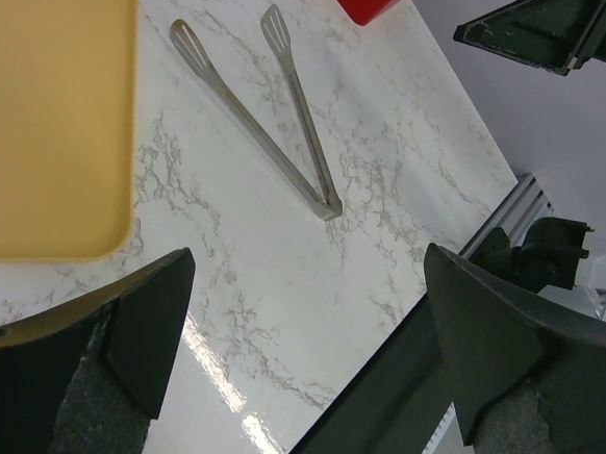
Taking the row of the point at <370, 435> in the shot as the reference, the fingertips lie above it.
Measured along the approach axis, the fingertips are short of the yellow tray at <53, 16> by 29.5 centimetres.
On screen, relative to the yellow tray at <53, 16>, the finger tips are lower.
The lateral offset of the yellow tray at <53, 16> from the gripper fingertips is 23.7 centimetres left.
